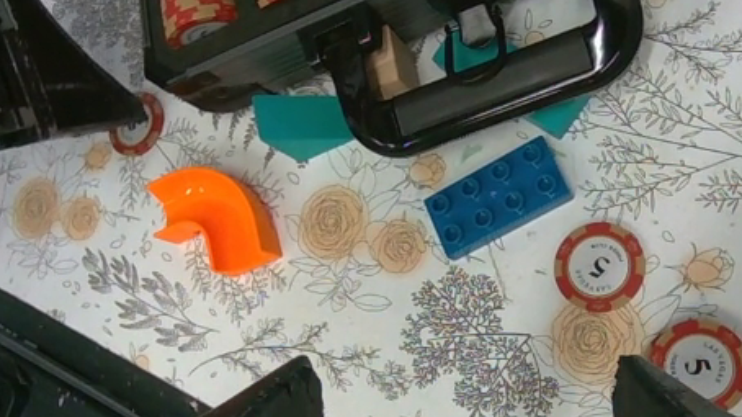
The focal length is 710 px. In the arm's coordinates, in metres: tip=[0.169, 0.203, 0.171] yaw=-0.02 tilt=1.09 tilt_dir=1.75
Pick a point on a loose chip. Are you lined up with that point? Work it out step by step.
Loose chip: pixel (597, 265)
Spot straight below the gripper: (610, 392)
Gap right in the picture ≈ -0.002 m
Gap up in the picture ≈ 0.055 m
Picture right, in the arm's axes = (cos(yaw), sin(yaw)) = (cos(-0.02), sin(-0.02)) = (1.000, -0.020)
Picture up, in the arm's axes = (-sin(yaw), cos(yaw)) = (0.020, 1.000)
Move = gap right × picture right + gap up × picture up = -0.002 × (1.000, -0.020) + 0.055 × (0.020, 1.000) = (-0.001, 0.055) m
Goal = tip + move = (0.169, 0.203) + (-0.001, 0.055) = (0.168, 0.258) m
Length of the move = √((-0.001)² + 0.055²) = 0.055 m
Lined up (within 0.02 m)? 0.055 ≥ 0.02, so no
